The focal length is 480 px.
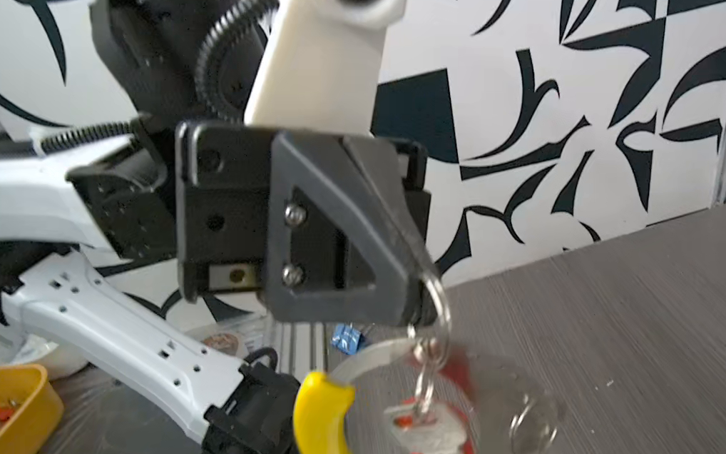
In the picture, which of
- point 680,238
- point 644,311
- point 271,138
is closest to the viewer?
point 271,138

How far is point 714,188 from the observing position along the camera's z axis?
0.771 metres

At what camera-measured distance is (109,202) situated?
1.001ft

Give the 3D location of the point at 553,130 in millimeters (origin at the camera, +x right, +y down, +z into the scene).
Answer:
(294, -139, 705)

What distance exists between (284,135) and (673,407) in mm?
511

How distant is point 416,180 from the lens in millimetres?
224

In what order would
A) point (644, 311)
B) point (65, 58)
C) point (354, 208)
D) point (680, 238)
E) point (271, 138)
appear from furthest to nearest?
point (680, 238) > point (65, 58) > point (644, 311) > point (271, 138) > point (354, 208)

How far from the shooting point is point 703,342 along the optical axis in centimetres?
51.5

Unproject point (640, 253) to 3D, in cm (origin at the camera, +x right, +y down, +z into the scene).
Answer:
(42.9, 3.8, 67.7)

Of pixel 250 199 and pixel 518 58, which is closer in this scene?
pixel 250 199

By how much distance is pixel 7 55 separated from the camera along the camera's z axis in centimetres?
62.1

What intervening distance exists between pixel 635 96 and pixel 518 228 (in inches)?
10.47

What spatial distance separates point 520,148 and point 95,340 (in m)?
0.572

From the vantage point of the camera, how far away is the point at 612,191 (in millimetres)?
761

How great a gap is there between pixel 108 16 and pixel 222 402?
314 mm

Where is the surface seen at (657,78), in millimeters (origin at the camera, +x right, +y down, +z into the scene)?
(452, -215, 676)

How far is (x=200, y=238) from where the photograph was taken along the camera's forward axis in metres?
0.190

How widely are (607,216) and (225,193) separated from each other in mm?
765

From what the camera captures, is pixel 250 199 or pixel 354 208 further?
pixel 250 199

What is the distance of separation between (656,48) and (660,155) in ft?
0.553

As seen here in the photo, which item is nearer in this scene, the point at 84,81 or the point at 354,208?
the point at 354,208

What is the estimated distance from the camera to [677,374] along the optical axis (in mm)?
494

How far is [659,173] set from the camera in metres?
0.751
